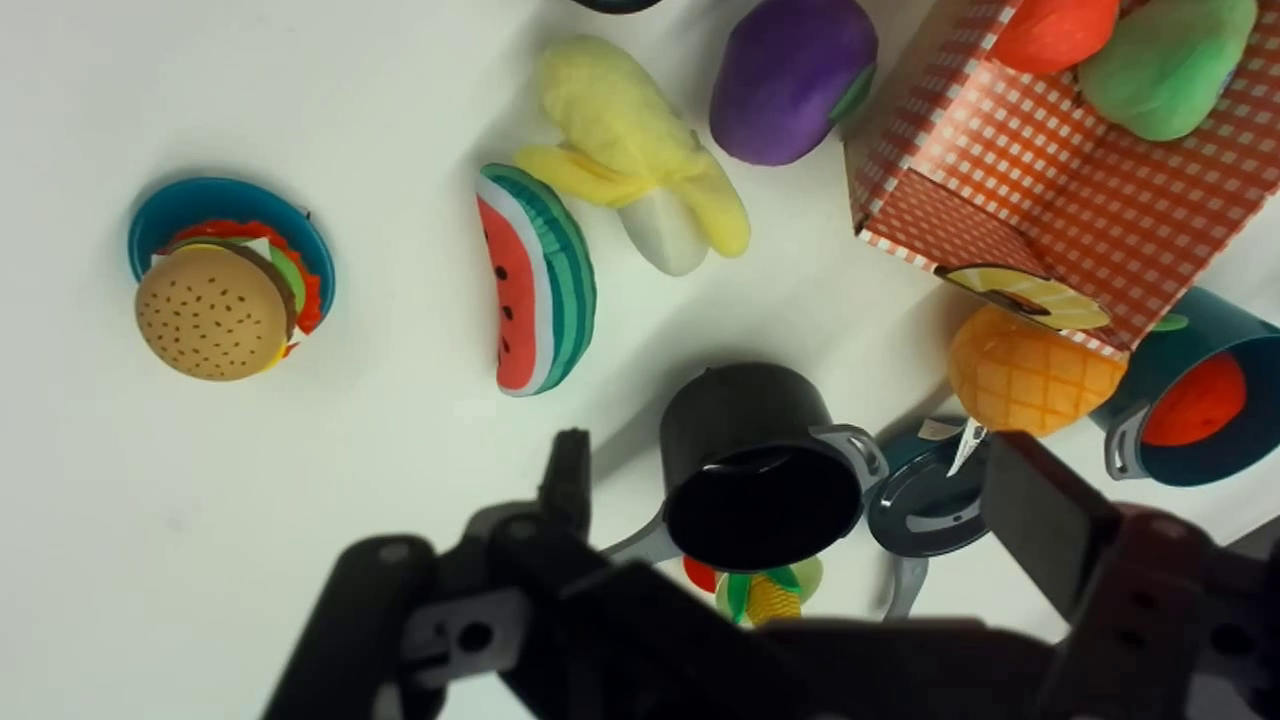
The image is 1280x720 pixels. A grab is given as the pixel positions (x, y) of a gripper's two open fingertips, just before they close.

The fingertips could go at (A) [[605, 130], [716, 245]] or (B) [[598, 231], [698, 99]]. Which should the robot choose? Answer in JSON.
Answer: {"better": "B", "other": "slips"}

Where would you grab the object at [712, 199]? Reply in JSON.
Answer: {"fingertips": [[589, 220], [690, 87]]}

